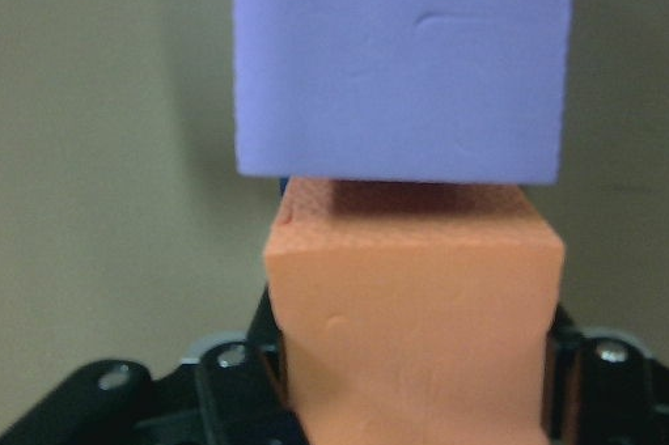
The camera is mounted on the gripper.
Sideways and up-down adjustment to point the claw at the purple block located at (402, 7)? You'd go 3 mm left and 73 mm up.
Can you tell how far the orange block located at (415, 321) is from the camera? Looks like 120 mm.
